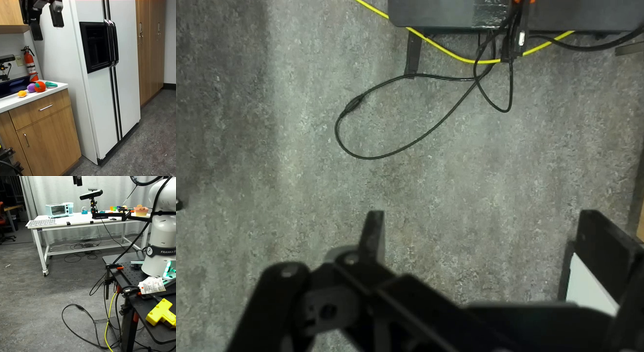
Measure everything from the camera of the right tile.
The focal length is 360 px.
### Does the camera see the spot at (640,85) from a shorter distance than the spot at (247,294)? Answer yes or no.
yes

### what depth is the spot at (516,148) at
Looking through the camera, the spot at (516,148) is about 1.33 meters away.

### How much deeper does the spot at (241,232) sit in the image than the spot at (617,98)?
The spot at (241,232) is more remote from the camera than the spot at (617,98) by 0.39 meters.

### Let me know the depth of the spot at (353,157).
The z-distance from the camera to the spot at (353,157) is 1.45 meters.

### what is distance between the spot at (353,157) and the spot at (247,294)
The distance of the spot at (353,157) from the spot at (247,294) is about 0.89 meters.

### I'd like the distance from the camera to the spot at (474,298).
The camera is separated from the spot at (474,298) by 1.52 meters.

